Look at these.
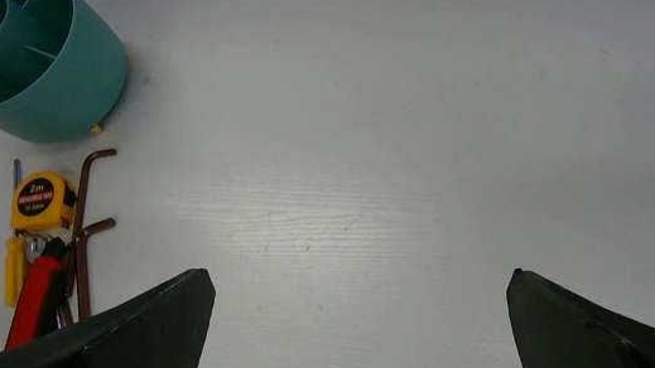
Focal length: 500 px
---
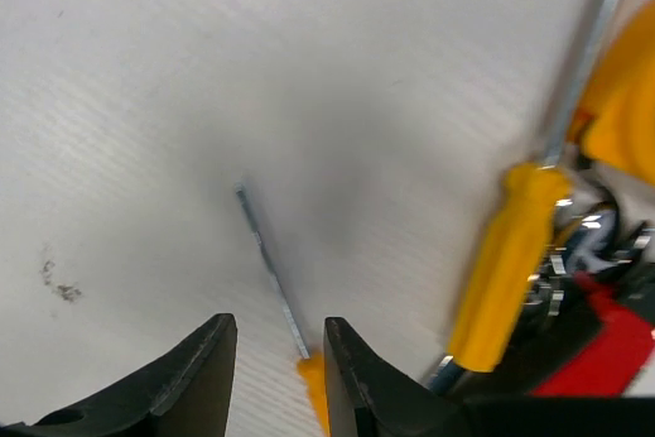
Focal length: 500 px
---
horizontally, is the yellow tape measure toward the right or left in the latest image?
right
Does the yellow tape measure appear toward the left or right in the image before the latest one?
left
